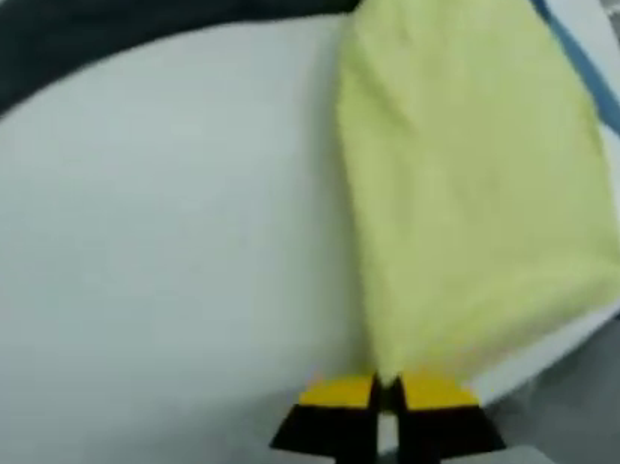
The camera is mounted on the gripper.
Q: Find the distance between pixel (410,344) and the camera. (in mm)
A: Roughly 137mm.
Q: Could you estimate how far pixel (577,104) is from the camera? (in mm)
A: The camera is 235mm from pixel (577,104).
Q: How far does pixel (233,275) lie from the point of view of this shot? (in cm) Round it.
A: Estimated at 12cm.
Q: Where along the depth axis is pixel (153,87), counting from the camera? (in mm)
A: Its depth is about 115mm.
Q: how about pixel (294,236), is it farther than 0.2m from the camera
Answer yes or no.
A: no
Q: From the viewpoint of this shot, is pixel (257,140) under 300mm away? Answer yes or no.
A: yes
